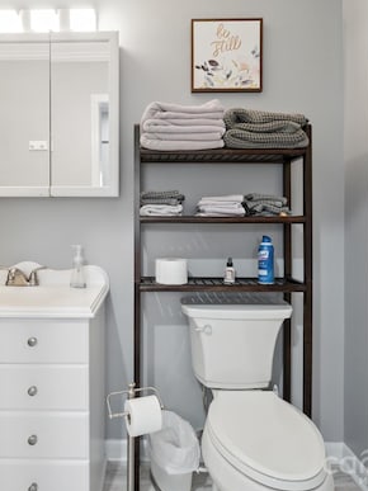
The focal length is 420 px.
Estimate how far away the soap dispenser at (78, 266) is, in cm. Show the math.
Edges: (78, 244), (78, 288)
Real span: about 20.5 cm
Span in the image = 288 - 244 = 44 px
Depth = focal length * real span / span in the image = 420 * 20.5 / 44 = 195.7 cm
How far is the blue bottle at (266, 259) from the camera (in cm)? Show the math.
Edges: (265, 235), (265, 284)
Real span: about 21.6 cm
Span in the image = 284 - 235 = 49 px
Depth = focal length * real span / span in the image = 420 * 21.6 / 49 = 185.1 cm
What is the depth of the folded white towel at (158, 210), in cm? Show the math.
Edges: (139, 210), (182, 210)
Real span: about 18.9 cm
Span in the image = 182 - 139 = 43 px
Depth = focal length * real span / span in the image = 420 * 18.9 / 43 = 184.6 cm
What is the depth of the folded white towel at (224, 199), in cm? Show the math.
Edges: (200, 199), (244, 198)
Real span: about 19.3 cm
Span in the image = sqrt((244 - 200)^2 + (199 - 198)^2) = 44 px
Depth = focal length * real span / span in the image = 420 * 19.3 / 44 = 184.2 cm
